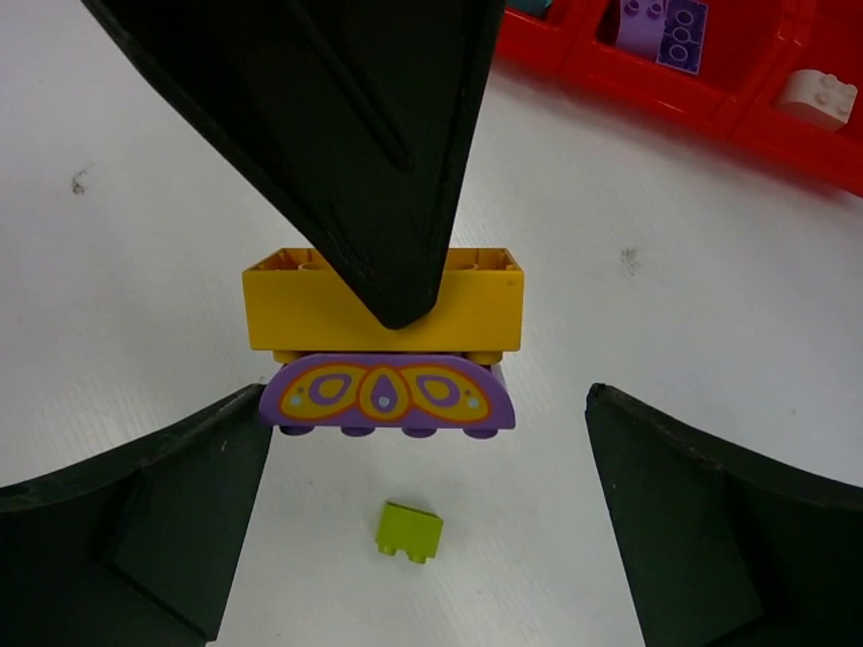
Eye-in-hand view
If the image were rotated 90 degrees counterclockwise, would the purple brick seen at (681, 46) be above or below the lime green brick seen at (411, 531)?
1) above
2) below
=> 1)
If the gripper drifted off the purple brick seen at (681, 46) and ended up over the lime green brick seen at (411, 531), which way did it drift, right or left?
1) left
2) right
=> 1)
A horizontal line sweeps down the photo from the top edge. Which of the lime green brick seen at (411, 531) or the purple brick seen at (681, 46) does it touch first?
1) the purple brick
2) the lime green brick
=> 1)
